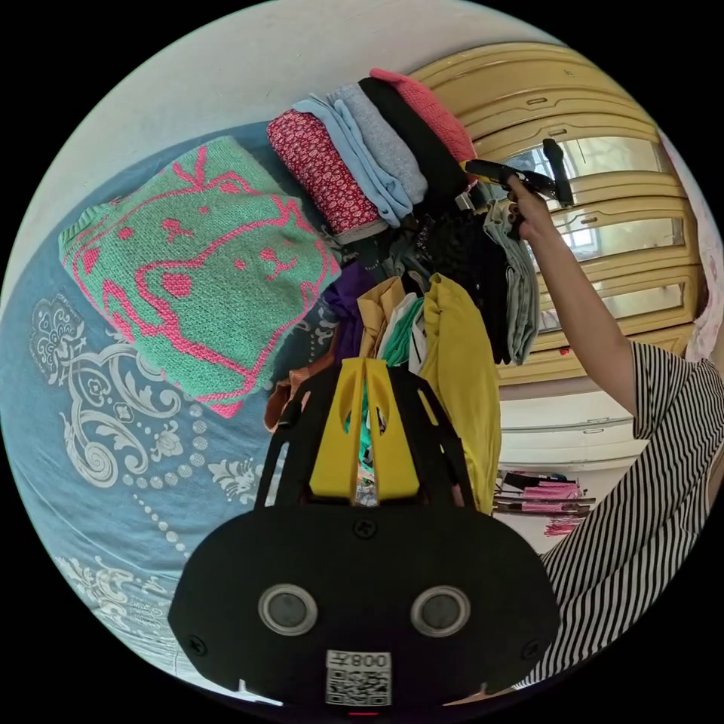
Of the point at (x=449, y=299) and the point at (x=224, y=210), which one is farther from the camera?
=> My answer is the point at (x=449, y=299).
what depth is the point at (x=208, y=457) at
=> Approximately 35.5 cm.
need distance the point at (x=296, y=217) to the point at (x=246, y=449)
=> About 51.6 cm apart.
